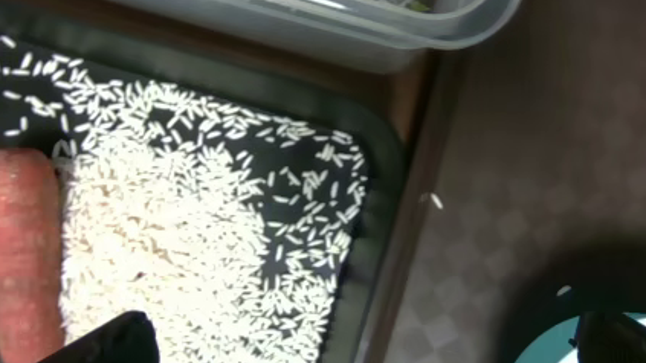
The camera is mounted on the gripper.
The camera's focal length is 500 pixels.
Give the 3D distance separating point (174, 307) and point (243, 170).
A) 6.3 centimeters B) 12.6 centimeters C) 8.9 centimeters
A
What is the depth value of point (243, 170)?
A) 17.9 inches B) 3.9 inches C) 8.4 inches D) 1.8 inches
C
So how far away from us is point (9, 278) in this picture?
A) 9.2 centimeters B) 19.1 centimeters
B
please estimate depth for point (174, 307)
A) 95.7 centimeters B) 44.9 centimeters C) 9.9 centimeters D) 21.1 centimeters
D
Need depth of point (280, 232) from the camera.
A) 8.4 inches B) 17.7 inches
A
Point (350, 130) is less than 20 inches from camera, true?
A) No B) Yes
B
